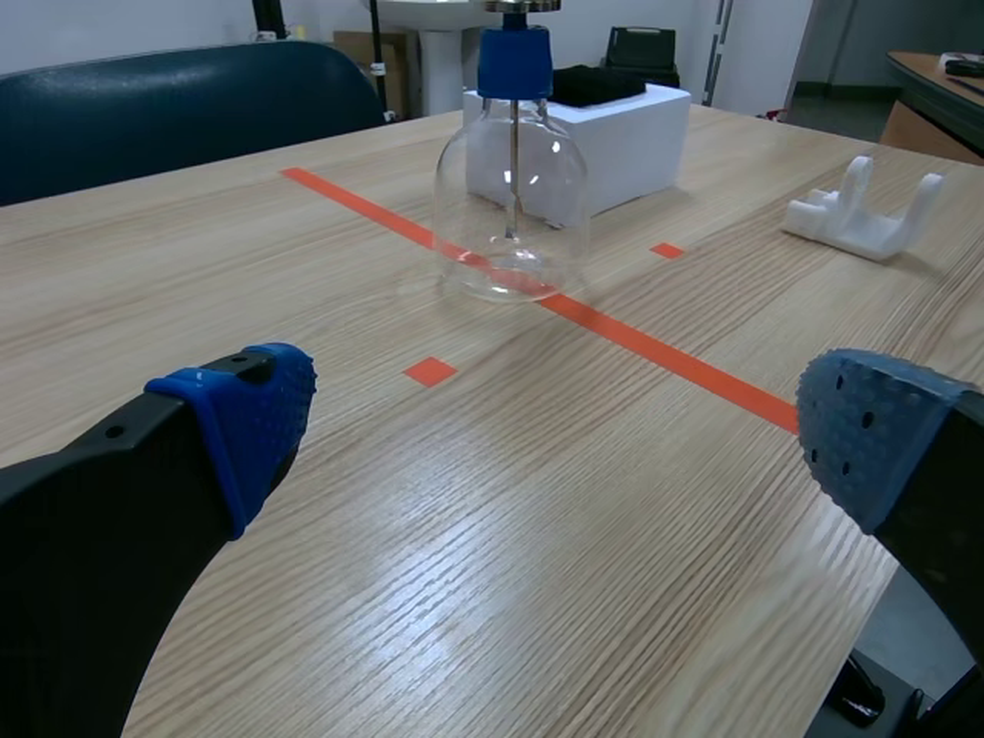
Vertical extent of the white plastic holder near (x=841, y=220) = 2.3 inches.
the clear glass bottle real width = 3.3 inches.
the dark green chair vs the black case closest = The dark green chair.
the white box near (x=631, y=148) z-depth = 18.7 inches.
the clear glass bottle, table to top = 4.1 inches.
